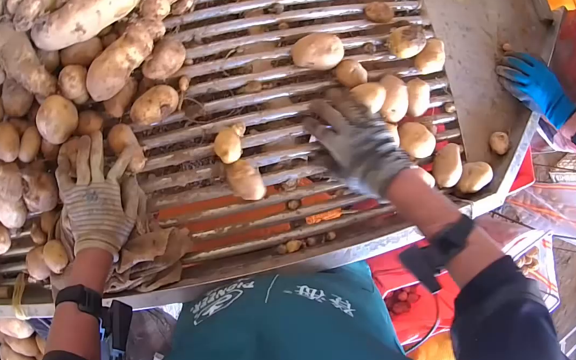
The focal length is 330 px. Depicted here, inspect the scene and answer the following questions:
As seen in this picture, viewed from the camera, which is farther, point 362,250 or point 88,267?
point 362,250

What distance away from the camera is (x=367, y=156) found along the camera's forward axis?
42.8 cm

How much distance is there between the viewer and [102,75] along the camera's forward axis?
356 millimetres

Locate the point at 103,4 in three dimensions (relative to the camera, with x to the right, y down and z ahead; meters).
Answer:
(-0.238, -0.212, 0.326)

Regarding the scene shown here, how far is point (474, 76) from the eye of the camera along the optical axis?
531 millimetres

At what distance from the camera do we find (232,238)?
1.602 ft

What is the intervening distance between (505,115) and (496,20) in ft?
0.71

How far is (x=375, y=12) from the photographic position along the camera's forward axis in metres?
0.48

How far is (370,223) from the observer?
508 millimetres

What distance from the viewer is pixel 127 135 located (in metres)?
0.43

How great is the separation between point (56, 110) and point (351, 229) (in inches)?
18.18

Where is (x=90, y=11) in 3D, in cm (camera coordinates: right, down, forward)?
(-24.9, -19.9, 31.7)

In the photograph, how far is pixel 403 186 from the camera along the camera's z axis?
413mm

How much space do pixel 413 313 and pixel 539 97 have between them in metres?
0.71

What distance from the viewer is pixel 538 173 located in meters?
1.34

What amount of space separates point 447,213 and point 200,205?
13.41 inches

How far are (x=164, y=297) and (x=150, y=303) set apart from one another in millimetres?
29

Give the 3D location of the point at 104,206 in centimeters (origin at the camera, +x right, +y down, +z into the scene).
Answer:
(-24.3, 4.0, 39.0)

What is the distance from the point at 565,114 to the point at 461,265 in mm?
403
